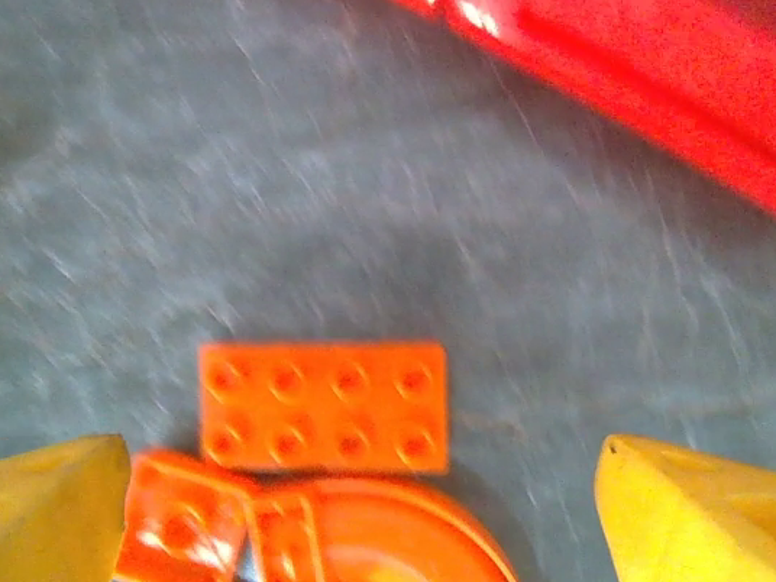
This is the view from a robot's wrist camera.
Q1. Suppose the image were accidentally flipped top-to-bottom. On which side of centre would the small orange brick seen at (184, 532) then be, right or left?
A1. left

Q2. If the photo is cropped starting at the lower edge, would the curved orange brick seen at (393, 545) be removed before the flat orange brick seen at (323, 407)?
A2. yes

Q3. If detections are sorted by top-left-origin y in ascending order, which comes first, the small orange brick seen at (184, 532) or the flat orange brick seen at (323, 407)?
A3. the flat orange brick

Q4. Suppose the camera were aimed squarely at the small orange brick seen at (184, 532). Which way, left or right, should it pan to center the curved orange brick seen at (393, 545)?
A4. right

